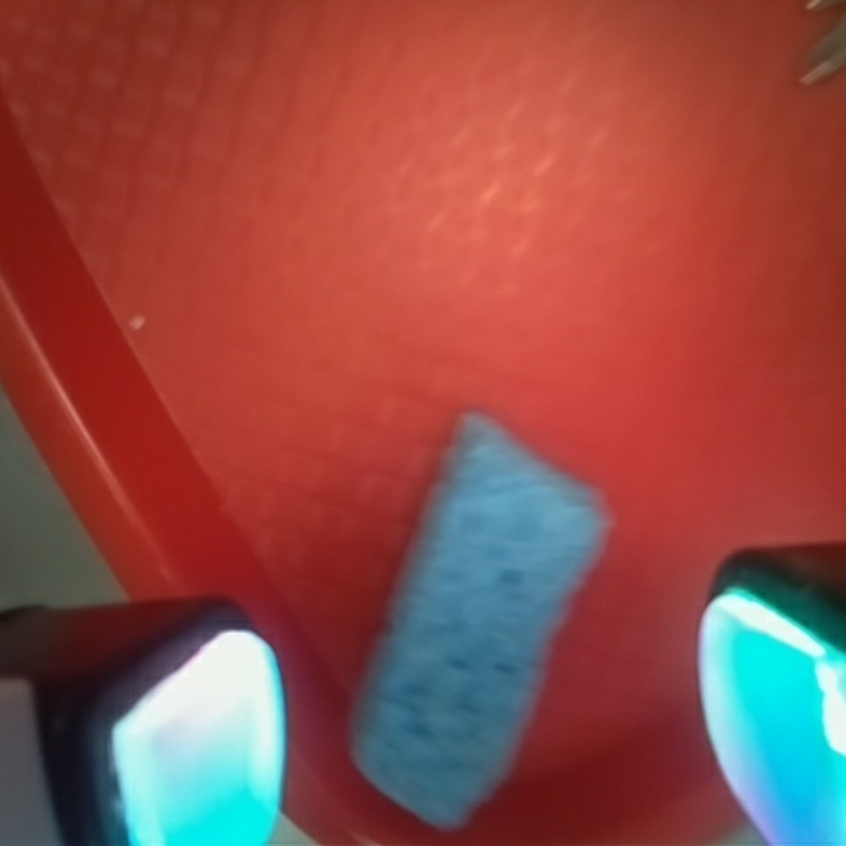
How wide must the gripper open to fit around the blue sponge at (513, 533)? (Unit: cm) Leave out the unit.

2.8

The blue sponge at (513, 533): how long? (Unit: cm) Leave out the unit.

6.6

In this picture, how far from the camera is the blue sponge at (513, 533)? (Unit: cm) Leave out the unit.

9.6

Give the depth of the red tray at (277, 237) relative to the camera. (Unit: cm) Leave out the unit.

10.9

